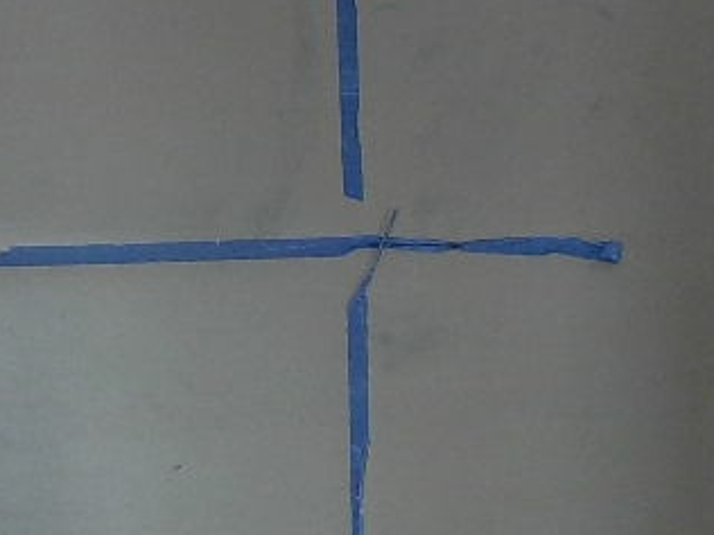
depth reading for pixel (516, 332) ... 0.54 m
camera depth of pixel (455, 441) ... 0.53 m
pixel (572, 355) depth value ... 0.54 m
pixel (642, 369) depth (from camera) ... 0.54 m
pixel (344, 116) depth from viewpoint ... 0.53 m
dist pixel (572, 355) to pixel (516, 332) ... 0.03 m
